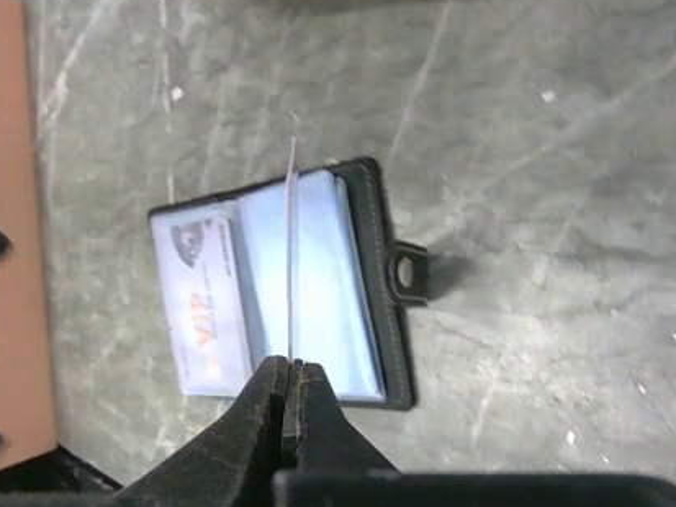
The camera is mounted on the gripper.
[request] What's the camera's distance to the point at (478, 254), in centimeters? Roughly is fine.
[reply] 26 cm.
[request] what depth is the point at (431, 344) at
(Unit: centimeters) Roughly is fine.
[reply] Its depth is about 28 cm.
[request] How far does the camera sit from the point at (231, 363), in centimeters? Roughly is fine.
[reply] Roughly 35 cm from the viewpoint.
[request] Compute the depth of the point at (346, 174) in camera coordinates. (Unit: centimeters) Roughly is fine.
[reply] Maybe 29 cm.
